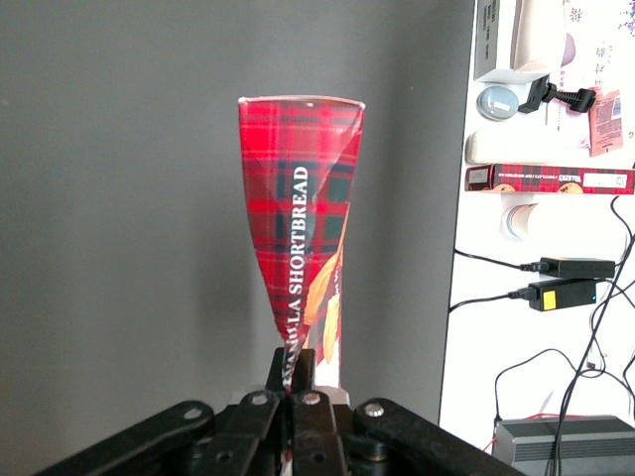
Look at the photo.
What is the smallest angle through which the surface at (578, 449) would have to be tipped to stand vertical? 89°
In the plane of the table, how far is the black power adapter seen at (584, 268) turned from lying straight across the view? 2°
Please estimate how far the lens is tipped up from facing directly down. 9°
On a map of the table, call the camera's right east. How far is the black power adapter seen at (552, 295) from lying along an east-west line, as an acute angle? 5°
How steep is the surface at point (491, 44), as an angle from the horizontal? 77°
